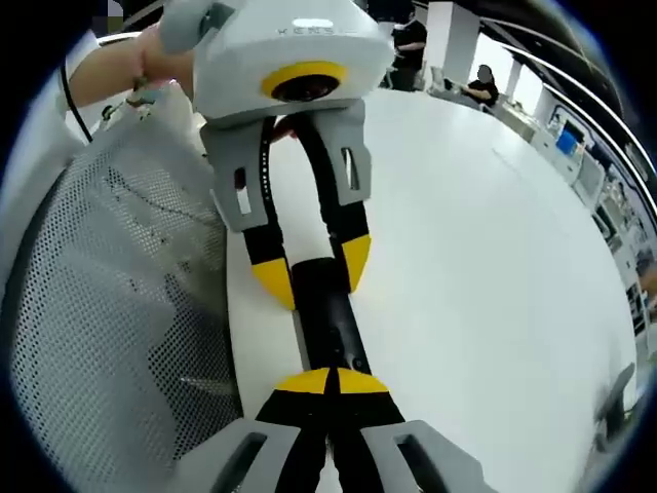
What's the straight distance from point <448, 313> over to point <407, 414> in cm? Answer in a sentence.
That's roughly 9.0 cm.
Quick one: point <376, 193> or point <296, 340>, which is farther out from the camera? Tell me briefly.
Looks like point <376, 193>.
Determine the distance from point <465, 406> to point <296, 340>. Report lengths in cm. Tell me briefly.
Just about 14.8 cm.
Looking from the camera, how much further away is point <469, 122> than point <407, 414> in cm? Tell me briefly.
Around 35.9 cm, I think.
Estimate depth: point <153, 172>. Report lengths in cm. Tell me briefly.
Looks like 16.2 cm.
Tell me the distance from the viewpoint to point <448, 313>. Report lengths in cm. Answer in a sentence.
It's about 16.3 cm away.
